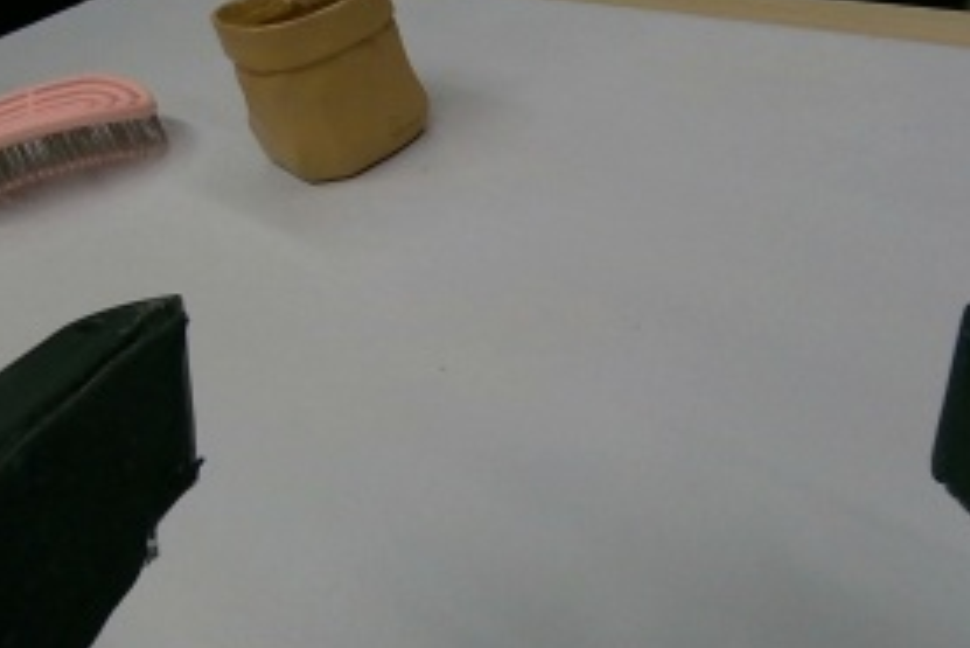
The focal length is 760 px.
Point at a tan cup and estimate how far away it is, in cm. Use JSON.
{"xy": [334, 96], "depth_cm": 32.8}
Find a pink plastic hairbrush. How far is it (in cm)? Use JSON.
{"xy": [71, 124], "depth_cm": 37.7}
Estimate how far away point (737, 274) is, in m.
0.26
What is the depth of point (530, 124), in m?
0.37
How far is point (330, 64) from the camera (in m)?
0.32
